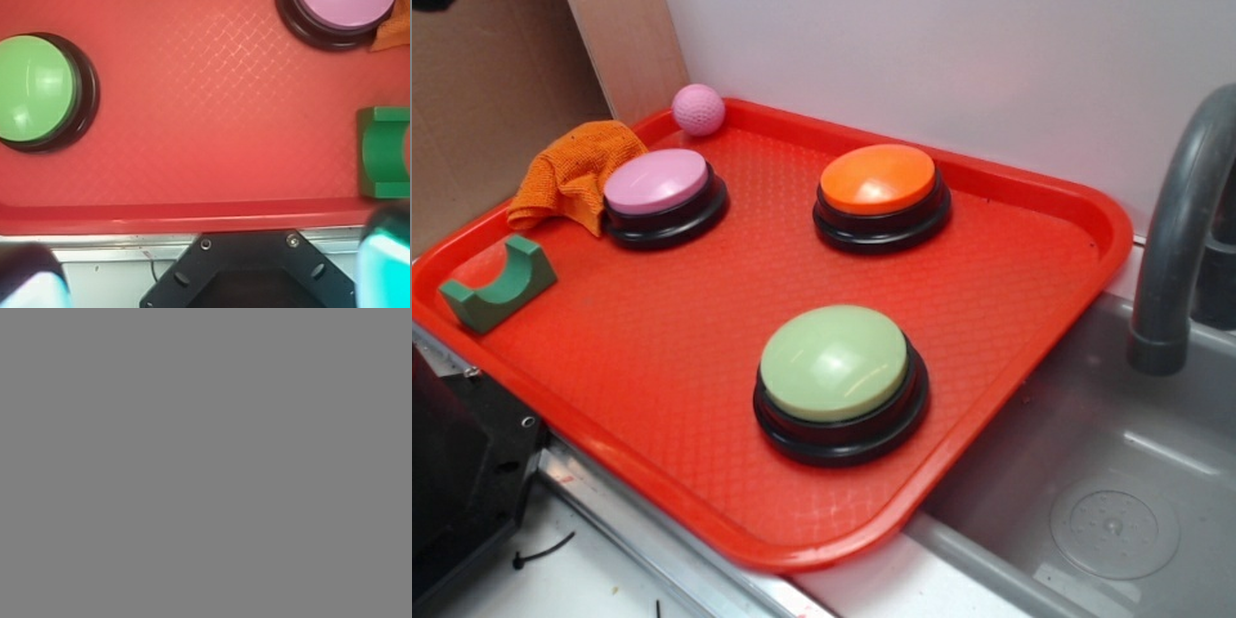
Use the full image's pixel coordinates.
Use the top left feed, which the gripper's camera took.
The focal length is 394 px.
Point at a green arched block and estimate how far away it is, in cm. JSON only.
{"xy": [385, 150], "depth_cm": 27.1}
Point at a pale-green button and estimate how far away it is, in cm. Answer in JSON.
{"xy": [25, 88], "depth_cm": 25.2}
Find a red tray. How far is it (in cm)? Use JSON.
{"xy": [215, 99], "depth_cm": 28.6}
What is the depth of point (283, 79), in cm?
28.7
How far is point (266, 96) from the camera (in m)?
0.286
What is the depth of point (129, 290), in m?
0.280
